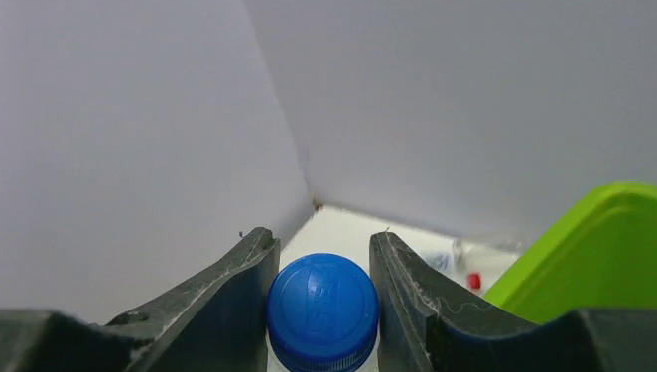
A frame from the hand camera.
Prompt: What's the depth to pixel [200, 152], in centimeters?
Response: about 85.0 cm

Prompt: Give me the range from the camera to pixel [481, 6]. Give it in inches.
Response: about 24.7 in

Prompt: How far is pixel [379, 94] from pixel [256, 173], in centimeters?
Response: about 33.8 cm

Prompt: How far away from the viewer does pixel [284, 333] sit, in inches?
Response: about 4.3 in

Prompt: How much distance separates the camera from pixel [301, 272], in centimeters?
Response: about 11.5 cm

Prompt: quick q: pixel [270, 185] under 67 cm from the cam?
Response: no

